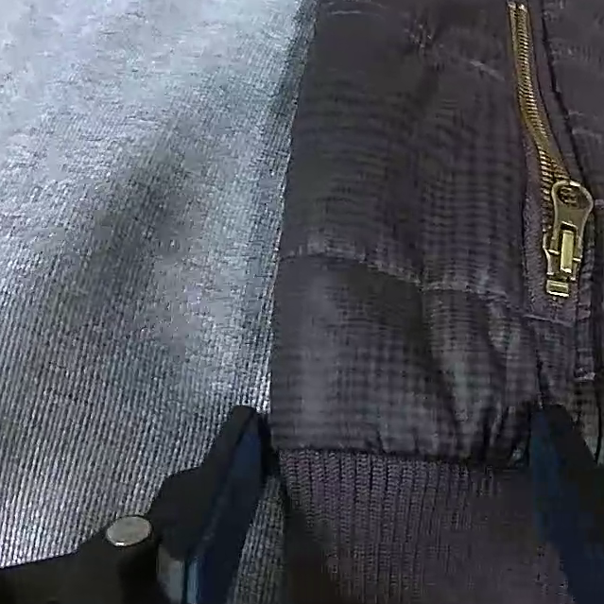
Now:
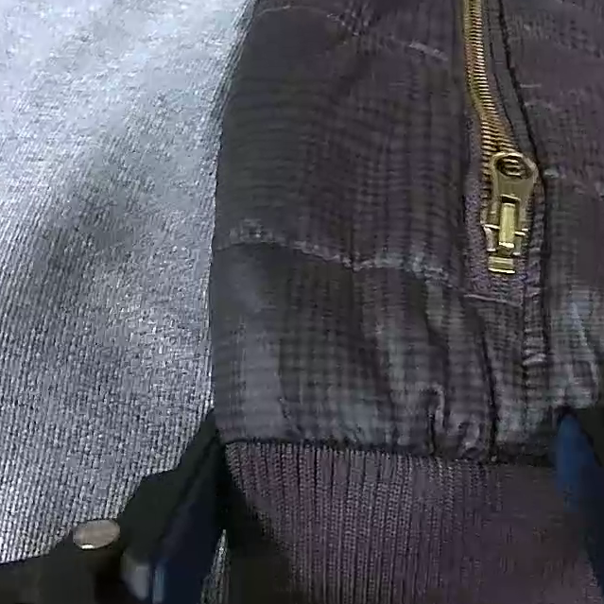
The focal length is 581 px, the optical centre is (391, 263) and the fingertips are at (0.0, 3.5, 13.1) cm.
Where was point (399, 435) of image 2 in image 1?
[462, 449]
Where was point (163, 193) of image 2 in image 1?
[225, 186]
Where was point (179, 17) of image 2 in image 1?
[234, 3]
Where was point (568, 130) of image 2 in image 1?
out of view
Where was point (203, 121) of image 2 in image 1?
[263, 115]
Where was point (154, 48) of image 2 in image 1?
[213, 34]
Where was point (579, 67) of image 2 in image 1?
out of view
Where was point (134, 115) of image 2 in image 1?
[197, 103]
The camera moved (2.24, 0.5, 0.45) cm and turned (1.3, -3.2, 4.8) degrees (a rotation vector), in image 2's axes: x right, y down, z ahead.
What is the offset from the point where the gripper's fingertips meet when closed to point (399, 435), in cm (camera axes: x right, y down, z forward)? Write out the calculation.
In image 1: (462, 449)
Lens distortion: small
With the camera's turn undone = (462, 449) rotated by (-1.3, 3.2, -4.8) degrees = (512, 457)
Parallax in x = 512 - 399 = 113 px
Pixels from centre = 512 - 391 = 121 px
Depth = (focal length * move right - pixels from centre * move ahead) / parallax = (581 * 2.24 - 121 * 0.45) / 113 = (1301.44 - 54.45) / 113 = 1246.99 / 113 = 11.0 cm
Right of the camera = (x - centre x) * depth / focal length = (399 - 391) * 11.0 / 581 = 0.2 cm
Down from the camera = (y - centre y) * depth / focal length = (435 - 263) * 11.0 / 581 = 3.3 cm
From the fingertips = (right, down, depth) - fingertips = (0.2, 3.3, 11.0) - (0.0, 3.5, 13.1) = (0.2, -0.2, -2.1) cm
Between the fingers? yes
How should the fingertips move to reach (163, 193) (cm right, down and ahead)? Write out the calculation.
In image 1: (225, 186)
Lens distortion: significant, but it mostly cancels in the depth
With the camera's turn undone = (225, 186) rotated by (-1.3, 3.2, -4.8) degrees = (255, 213)
Parallax in x = 255 - 163 = 92 px
Pixels from centre = 255 - 391 = -136 px
Depth = (focal length * move right - pixels from centre * move ahead) / parallax = (581 * 2.24 - (-136) * 0.45) / 92 = (1301.44 - (-61.2)) / 92 = 1362.64 / 92 = 14.8 cm
Right of the camera: about -6.2 cm
Down from the camera: about -1.9 cm
From the fingertips = (right, down, depth) - fingertips = (-6.2, -1.9, 14.8) - (0.0, 3.5, 13.1) = (-6.2, -5.4, 1.7) cm
Between the fingers? no
